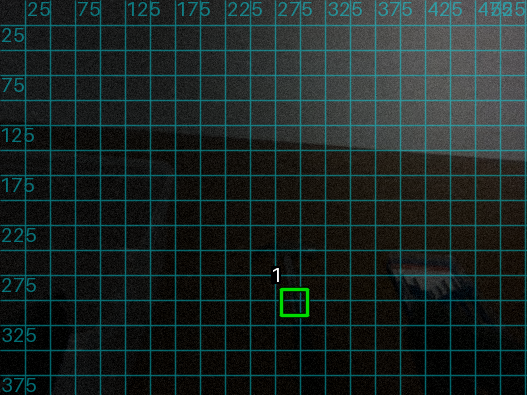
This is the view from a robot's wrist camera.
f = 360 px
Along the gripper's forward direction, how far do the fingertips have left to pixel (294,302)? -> 17.7 centimeters
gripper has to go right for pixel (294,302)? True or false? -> true
